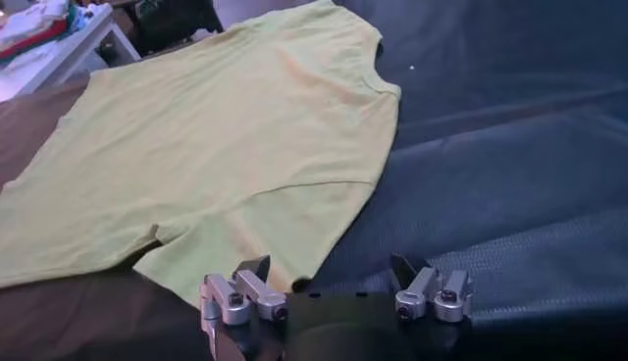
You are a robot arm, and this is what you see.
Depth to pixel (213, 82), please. approximately 54 cm
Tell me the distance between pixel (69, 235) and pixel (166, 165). approximately 15 cm
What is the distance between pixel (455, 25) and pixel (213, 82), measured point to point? approximately 37 cm
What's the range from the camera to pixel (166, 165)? approximately 43 cm
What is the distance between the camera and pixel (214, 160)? approximately 40 cm
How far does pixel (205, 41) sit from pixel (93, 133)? approximately 27 cm
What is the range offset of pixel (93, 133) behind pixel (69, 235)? approximately 17 cm
